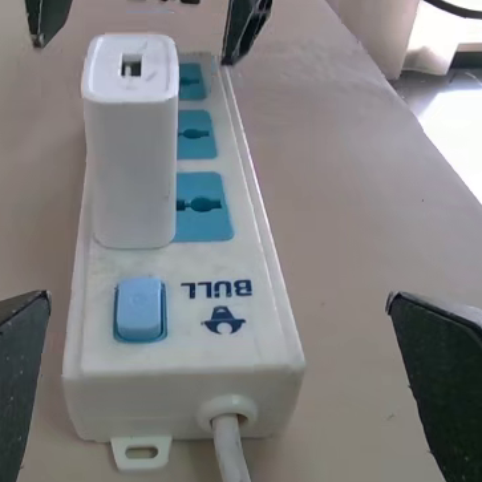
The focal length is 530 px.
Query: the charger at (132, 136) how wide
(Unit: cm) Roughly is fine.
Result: around 2 centimeters
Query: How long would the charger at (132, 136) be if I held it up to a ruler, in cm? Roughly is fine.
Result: around 6 centimeters
